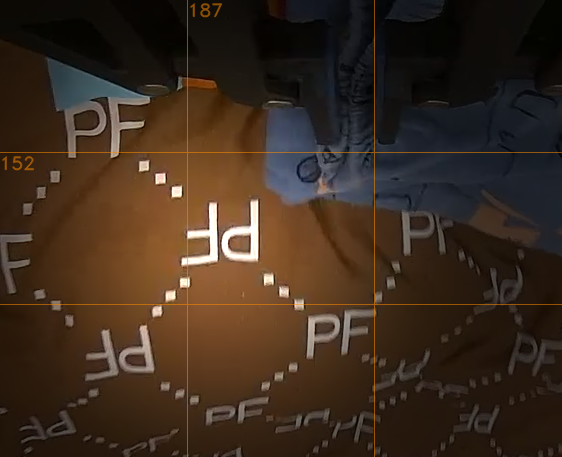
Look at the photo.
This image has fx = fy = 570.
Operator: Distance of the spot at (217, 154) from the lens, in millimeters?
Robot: 221
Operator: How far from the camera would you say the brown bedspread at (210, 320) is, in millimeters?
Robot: 250
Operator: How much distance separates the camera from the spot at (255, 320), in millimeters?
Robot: 254
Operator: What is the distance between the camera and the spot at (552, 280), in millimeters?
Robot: 307
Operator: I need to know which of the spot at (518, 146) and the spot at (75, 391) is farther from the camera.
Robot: spot at (75, 391)
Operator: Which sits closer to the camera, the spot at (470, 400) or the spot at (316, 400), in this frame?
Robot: spot at (316, 400)
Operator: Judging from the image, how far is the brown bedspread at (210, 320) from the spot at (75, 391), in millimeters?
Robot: 76
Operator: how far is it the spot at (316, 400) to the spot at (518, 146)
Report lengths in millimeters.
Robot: 186
